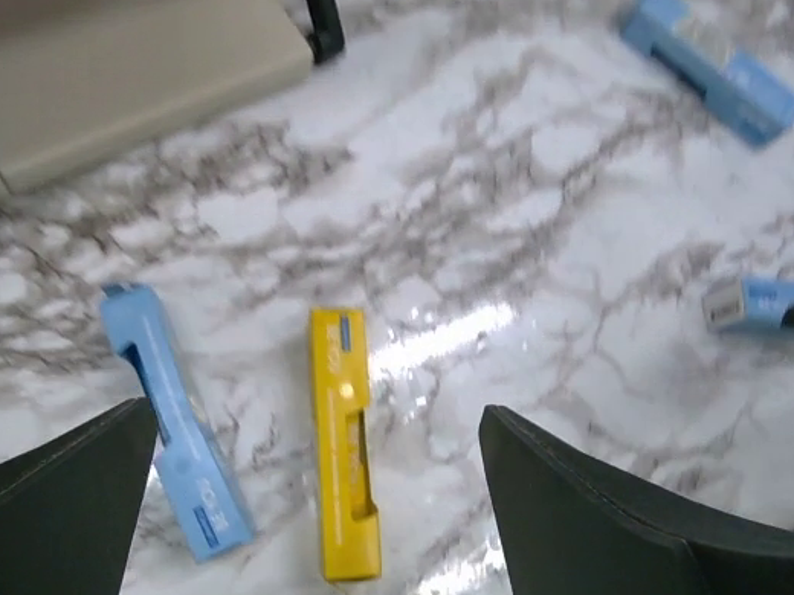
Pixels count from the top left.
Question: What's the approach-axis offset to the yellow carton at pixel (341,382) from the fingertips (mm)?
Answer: Around 131 mm forward.

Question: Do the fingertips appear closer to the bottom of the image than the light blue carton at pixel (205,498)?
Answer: No.

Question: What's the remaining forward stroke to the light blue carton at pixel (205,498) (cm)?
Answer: Roughly 6.4 cm ahead of the tips.

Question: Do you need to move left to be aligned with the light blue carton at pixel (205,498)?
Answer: yes

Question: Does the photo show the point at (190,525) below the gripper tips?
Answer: Yes.

